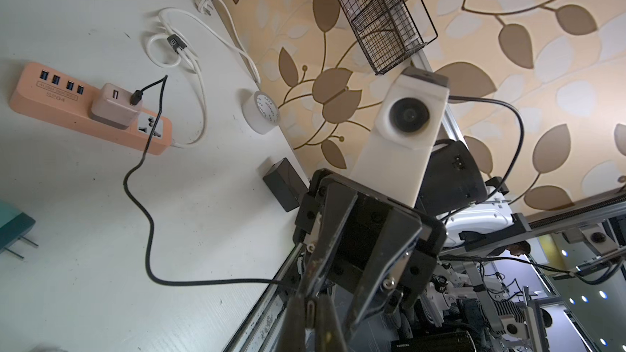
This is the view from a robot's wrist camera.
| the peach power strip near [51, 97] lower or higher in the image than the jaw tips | Higher. |
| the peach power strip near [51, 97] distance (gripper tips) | 361 mm. |
